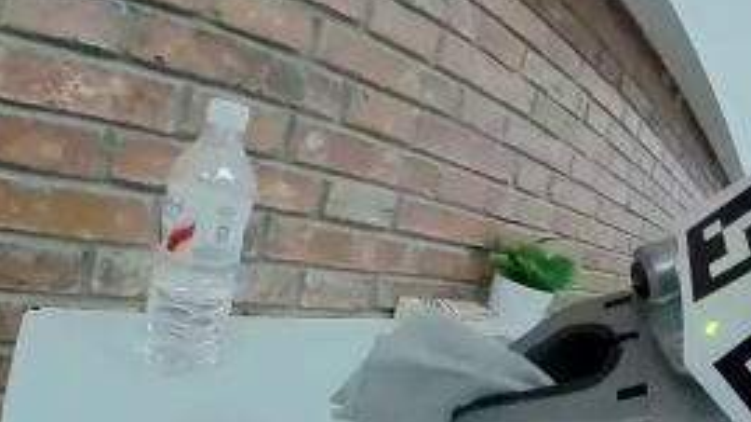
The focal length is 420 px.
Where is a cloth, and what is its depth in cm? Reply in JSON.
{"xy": [434, 364], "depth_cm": 20.8}
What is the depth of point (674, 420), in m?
0.127
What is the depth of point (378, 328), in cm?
58.2
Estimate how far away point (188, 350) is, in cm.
33.2
